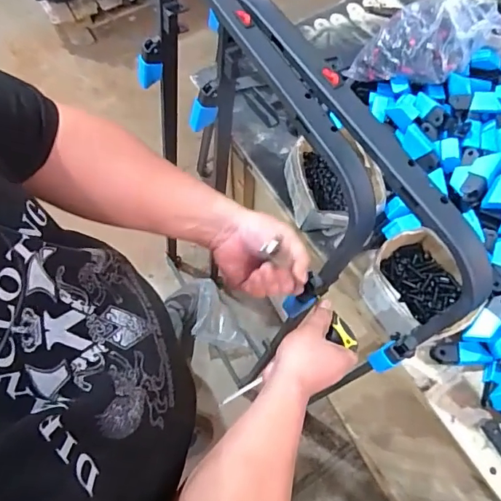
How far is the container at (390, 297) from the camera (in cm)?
72.7
